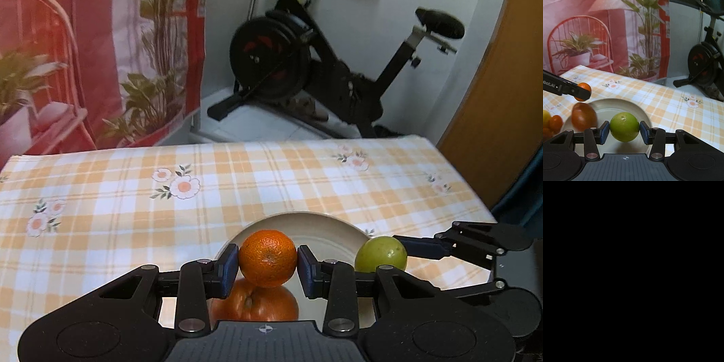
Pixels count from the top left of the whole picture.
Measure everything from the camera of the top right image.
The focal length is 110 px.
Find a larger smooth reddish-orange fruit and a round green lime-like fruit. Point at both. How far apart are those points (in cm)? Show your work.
Larger smooth reddish-orange fruit: pixel (583, 116), depth ≈ 20.8 cm
Round green lime-like fruit: pixel (624, 126), depth ≈ 12.8 cm
Gap across the image ≈ 8.3 cm
Depth gap = 20.8 - 12.8 = 8.0 cm
Distance = √(gap across the image² + depth gap²) = √(8.3² + 8.0²) = 11.5 cm
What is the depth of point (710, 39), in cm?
71.1
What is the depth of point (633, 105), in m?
0.261
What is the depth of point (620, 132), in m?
0.128
